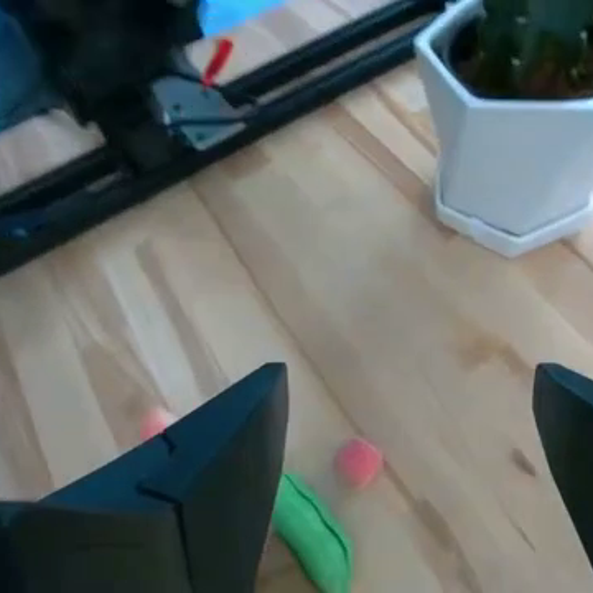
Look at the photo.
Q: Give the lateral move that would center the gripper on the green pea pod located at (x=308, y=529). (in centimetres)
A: 4.8cm to the left
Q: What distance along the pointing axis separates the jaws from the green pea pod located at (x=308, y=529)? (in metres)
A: 0.138m
